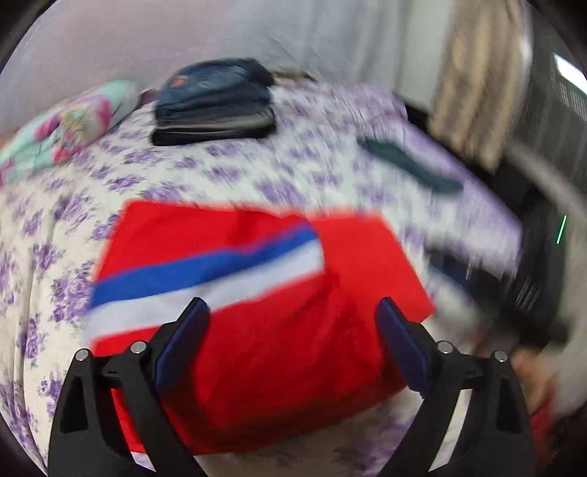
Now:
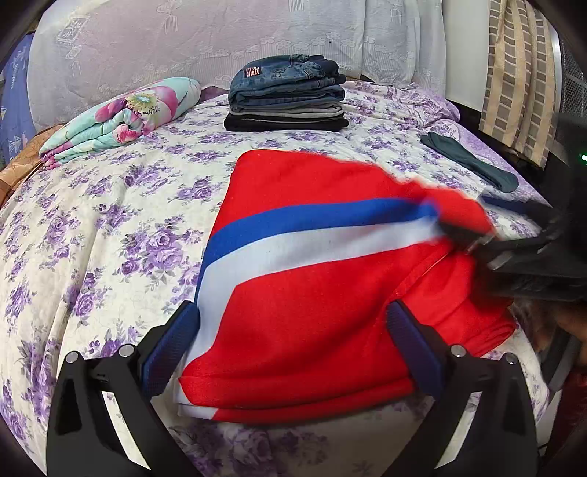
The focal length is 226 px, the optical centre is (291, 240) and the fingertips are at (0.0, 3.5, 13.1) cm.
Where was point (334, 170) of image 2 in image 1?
[207, 219]
